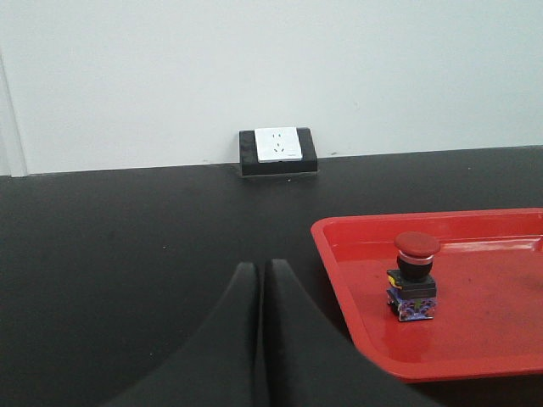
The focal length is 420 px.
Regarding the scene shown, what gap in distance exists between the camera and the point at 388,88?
2.829ft

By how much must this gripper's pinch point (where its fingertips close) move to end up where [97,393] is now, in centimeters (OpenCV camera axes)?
(-12.8, 13.1, 20.7)

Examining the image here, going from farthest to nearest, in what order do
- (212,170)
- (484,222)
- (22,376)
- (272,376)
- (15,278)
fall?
(212,170), (484,222), (15,278), (22,376), (272,376)

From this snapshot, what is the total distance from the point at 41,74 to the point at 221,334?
84.4cm

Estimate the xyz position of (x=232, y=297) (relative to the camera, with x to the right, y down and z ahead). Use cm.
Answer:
(-0.7, 2.5, 9.4)

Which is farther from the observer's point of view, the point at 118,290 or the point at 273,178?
the point at 273,178

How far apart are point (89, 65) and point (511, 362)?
78.0cm

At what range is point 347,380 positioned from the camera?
2.56 inches

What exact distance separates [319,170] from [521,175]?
359 mm

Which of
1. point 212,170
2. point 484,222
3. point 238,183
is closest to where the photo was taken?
point 484,222

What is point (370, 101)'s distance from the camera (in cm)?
86.8

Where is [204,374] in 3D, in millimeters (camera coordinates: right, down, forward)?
(-9, 30, 67)

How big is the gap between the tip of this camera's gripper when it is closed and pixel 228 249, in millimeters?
418

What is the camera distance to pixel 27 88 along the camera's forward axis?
78.9 cm

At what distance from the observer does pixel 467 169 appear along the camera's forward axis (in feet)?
2.621

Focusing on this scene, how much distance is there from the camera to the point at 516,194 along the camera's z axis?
67.9cm

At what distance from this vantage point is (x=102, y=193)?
2.406 feet

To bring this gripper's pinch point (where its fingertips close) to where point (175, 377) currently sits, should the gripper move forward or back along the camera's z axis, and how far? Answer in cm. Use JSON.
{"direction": "back", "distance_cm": 5.5}

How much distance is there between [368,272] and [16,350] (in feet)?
1.155

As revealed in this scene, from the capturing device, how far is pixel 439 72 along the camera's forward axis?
86.1 cm

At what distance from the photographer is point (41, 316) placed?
41.9 cm

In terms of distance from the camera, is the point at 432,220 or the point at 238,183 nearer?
the point at 432,220

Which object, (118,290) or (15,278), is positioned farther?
(15,278)

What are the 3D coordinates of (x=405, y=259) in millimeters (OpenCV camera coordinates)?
(126, 66, 371)

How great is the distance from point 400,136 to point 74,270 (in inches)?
27.17

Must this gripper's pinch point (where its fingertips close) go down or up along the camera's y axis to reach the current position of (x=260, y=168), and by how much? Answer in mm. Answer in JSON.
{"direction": "up", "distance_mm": 63}

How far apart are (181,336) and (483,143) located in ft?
2.665
